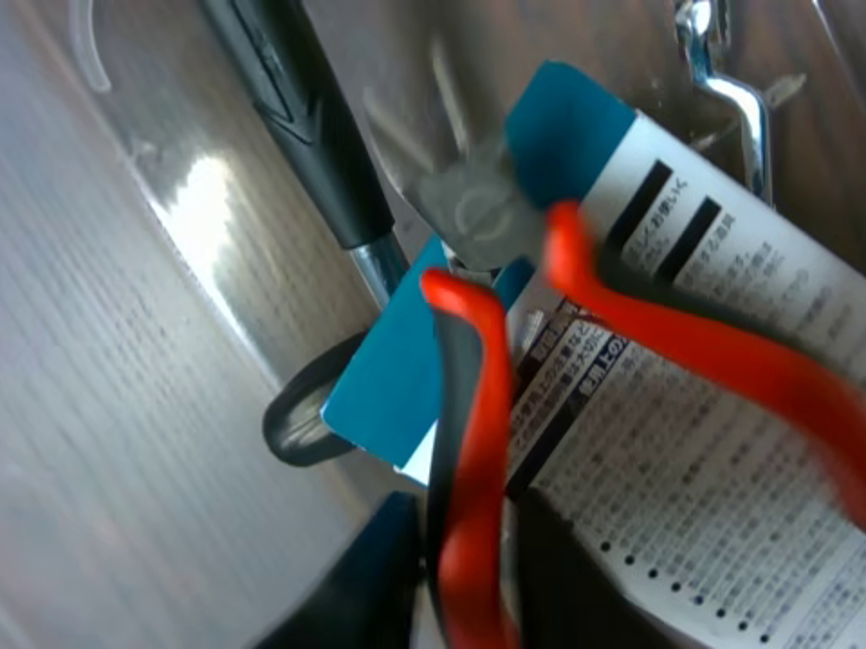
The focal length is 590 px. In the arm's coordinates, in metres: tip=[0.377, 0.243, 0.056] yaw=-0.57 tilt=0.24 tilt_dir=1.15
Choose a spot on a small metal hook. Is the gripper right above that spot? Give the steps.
Small metal hook: at (753, 116)
Where the gripper would land: (455, 536)
Gap right in the picture: about 0.068 m
Gap up in the picture: about 0.074 m
Picture right, in the arm's axes = (cos(yaw), sin(yaw)) = (cos(-0.57), sin(-0.57)) = (0.842, -0.540)
Picture up, in the arm's axes = (-sin(yaw), cos(yaw)) = (0.540, 0.842)
Move = gap right * picture right + gap up * picture up = 0.068 * (0.842, -0.540) + 0.074 * (0.540, 0.842) = (0.097, 0.026) m
Goal = tip + move = (0.377, 0.243) + (0.097, 0.026) = (0.474, 0.269) m
Length of the move = sqrt(0.097^2 + 0.026^2) = 0.100 m
Lined up (within 0.02 m)? 0.100 >= 0.02, so no
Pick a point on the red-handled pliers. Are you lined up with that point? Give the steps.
Red-handled pliers: at (643, 307)
Where the gripper would land: (455, 536)
Gap right in the picture: about 0.030 m
Gap up in the picture: about 0.036 m
Picture right, in the arm's axes = (cos(yaw), sin(yaw)) = (cos(-0.57), sin(-0.57)) = (0.842, -0.540)
Picture up, in the arm's axes = (-sin(yaw), cos(yaw)) = (0.540, 0.842)
Move = gap right * picture right + gap up * picture up = 0.030 * (0.842, -0.540) + 0.036 * (0.540, 0.842) = (0.045, 0.014) m
Goal = tip + move = (0.377, 0.243) + (0.045, 0.014) = (0.422, 0.257) m
Length of the move = sqrt(0.045^2 + 0.014^2) = 0.047 m
Lined up (within 0.02 m)? 0.047 >= 0.02, so no
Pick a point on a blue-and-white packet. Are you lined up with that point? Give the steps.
Blue-and-white packet: at (751, 451)
Where the gripper would land: (455, 536)
Gap right in the picture: about 0.054 m
Gap up in the picture: about 0.008 m
Picture right, in the arm's axes = (cos(yaw), sin(yaw)) = (cos(-0.57), sin(-0.57)) = (0.842, -0.540)
Picture up, in the arm's axes = (-sin(yaw), cos(yaw)) = (0.540, 0.842)
Move = gap right * picture right + gap up * picture up = 0.054 * (0.842, -0.540) + 0.008 * (0.540, 0.842) = (0.050, -0.022) m
Goal = tip + move = (0.377, 0.243) + (0.050, -0.022) = (0.427, 0.221) m
Length of the move = sqrt(0.050^2 + (-0.022)^2) = 0.055 m
Lined up (within 0.02 m)? 0.055 >= 0.02, so no
